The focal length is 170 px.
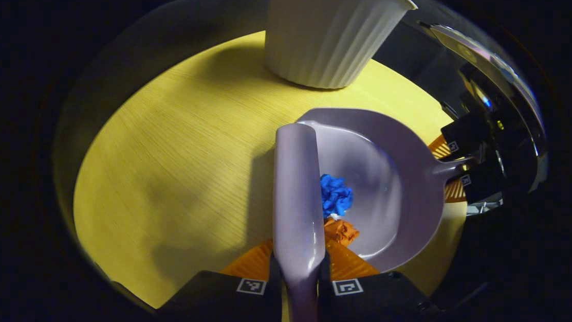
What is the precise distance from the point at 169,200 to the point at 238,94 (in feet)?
0.526

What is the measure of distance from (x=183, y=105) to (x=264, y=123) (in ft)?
0.376

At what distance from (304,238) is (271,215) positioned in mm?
44

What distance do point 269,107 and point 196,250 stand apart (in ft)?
0.624

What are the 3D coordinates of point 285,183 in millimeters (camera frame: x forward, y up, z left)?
(125, -20, 0)

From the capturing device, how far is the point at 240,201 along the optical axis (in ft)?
0.460

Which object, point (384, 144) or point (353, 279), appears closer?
point (353, 279)

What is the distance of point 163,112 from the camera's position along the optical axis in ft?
0.535

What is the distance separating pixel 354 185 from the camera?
159 millimetres

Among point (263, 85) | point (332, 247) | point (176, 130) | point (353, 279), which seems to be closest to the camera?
point (353, 279)

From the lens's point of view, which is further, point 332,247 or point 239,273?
point 332,247

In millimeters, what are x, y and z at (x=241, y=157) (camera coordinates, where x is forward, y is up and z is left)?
(156, 4, 44)

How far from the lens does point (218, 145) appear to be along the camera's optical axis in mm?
157

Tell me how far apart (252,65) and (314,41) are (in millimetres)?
126

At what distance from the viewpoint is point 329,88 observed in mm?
218

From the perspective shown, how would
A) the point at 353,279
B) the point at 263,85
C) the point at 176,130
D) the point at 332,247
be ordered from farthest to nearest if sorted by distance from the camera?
1. the point at 263,85
2. the point at 176,130
3. the point at 332,247
4. the point at 353,279

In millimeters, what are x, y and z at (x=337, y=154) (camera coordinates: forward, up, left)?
(169, 8, -55)

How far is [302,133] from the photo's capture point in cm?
14.1

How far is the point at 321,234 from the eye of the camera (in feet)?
0.358

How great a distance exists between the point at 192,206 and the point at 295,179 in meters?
0.100

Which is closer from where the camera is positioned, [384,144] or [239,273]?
[239,273]

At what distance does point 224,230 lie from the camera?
12.8 cm

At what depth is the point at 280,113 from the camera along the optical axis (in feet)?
0.602
